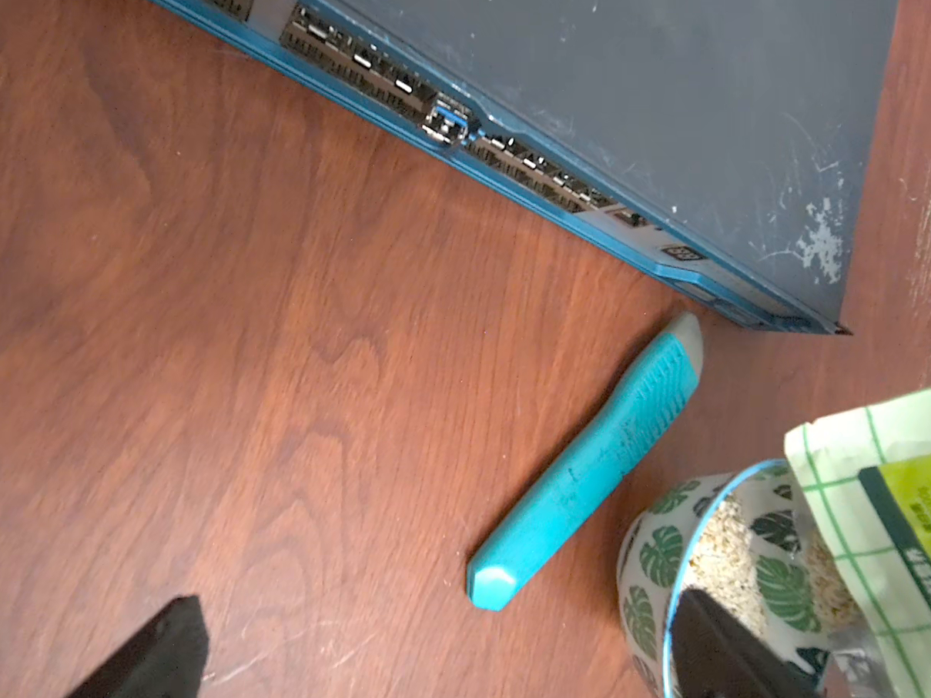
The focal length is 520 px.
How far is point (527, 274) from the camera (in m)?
0.215
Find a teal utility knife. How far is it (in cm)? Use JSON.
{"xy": [662, 377], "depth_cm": 23.6}
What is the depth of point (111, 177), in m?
0.147
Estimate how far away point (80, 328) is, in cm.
14.4
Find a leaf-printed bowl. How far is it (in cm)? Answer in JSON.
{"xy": [662, 538], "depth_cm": 20.7}
